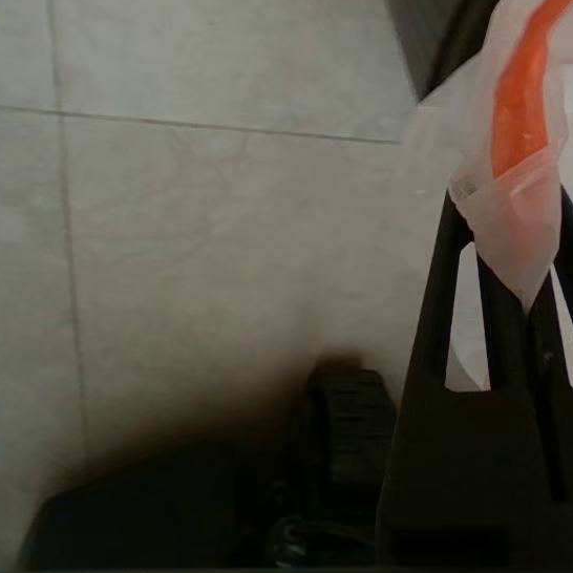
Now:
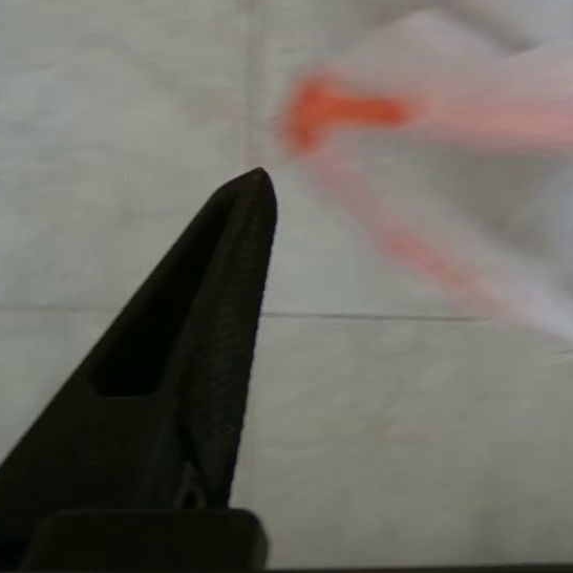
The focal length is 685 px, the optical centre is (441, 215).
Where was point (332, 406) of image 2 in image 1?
[153, 206]
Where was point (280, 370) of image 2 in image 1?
[98, 170]
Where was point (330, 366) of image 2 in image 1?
[149, 170]
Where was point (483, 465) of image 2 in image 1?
[303, 264]
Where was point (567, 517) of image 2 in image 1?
[381, 310]
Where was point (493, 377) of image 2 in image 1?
[315, 188]
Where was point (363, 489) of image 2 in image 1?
[188, 280]
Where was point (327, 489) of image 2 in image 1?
[153, 279]
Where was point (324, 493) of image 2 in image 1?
[150, 282]
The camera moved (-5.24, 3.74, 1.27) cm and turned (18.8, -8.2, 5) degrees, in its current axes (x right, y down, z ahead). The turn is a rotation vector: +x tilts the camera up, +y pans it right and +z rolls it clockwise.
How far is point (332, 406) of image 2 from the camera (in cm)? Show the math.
In image 1: (153, 206)
Lens distortion: small
Without the rotation = (153, 206) rotated by (-18.8, 8.2, -5) degrees = (261, 455)
Parallax in x = 261 - 332 = -71 px
Pixels from centre = 261 - 441 = -180 px
Depth = (focal length * move right - pixels from centre * move ahead) / parallax = (685 * (-5.24) - (-180) * 1.27) / (-71) = (-3589.4 - (-228.6)) / (-71) = -3360.8 / (-71) = 47.3 cm
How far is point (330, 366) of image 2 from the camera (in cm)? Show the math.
In image 1: (149, 170)
Lens distortion: small
Without the rotation = (149, 170) rotated by (-18.8, 8.2, -5) degrees = (258, 417)
Parallax in x = 258 - 330 = -72 px
Pixels from centre = 258 - 441 = -183 px
Depth = (focal length * move right - pixels from centre * move ahead) / parallax = (685 * (-5.24) - (-183) * 1.27) / (-72) = (-3589.4 - (-232.41)) / (-72) = -3356.99 / (-72) = 46.6 cm
